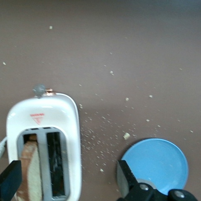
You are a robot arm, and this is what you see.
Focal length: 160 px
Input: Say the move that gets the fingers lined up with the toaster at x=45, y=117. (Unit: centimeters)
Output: The offset is 5.1 centimeters left and 2.4 centimeters up.
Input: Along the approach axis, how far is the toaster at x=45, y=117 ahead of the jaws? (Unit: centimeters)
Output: Something like 12.2 centimeters.
